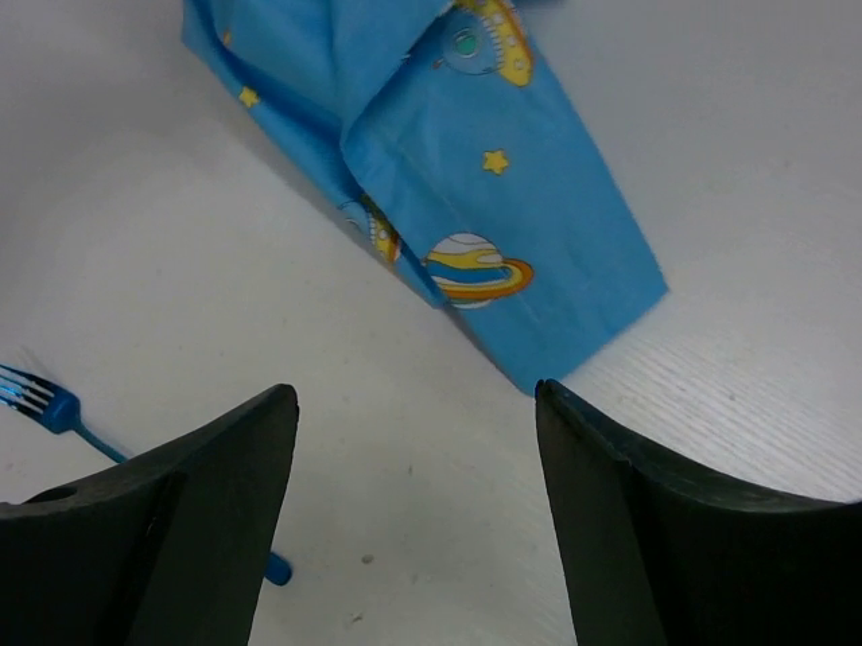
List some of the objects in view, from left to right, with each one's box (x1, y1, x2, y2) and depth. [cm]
blue fork: [0, 363, 292, 585], 29.9 cm
blue cloth: [183, 0, 665, 393], 24.0 cm

